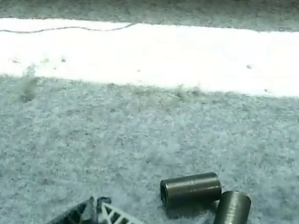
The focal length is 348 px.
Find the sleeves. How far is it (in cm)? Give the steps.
Location: (190, 189)
Edges: (160, 195), (220, 185)
Apparent size = √((220 − 160)² + (195 − 185)²) = 61 px
True size ≈ 3.7 cm
Depth = focal length × true size ÷ apparent size = 348 × 3.7 ÷ 61 = 21.1 cm
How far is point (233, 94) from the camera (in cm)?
28.2
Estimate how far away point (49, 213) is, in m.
0.215
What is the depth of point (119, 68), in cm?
29.7
